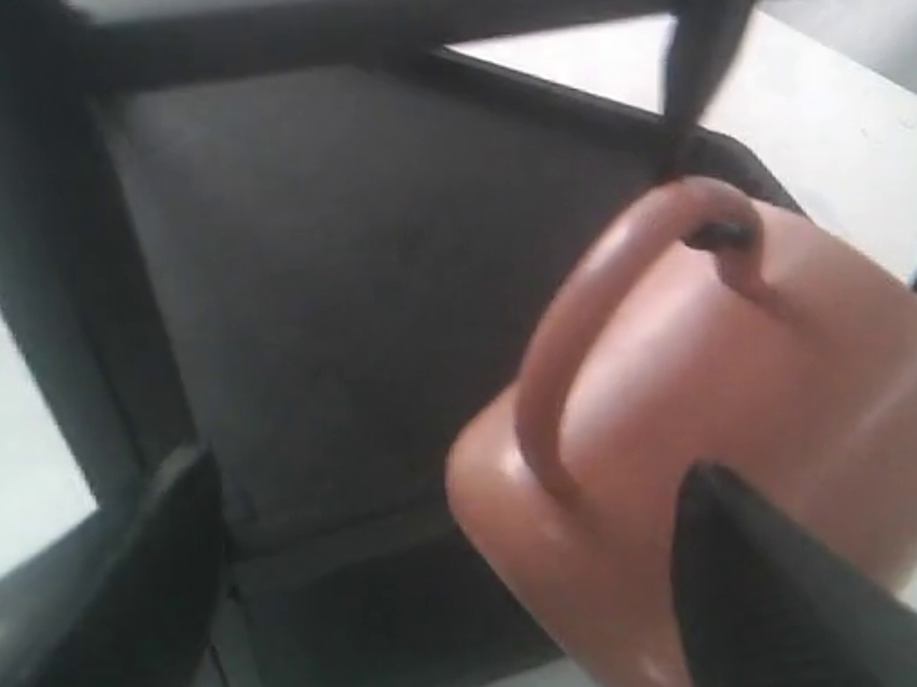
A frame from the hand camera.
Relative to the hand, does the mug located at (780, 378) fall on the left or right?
Right
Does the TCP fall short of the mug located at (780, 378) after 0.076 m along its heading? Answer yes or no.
No
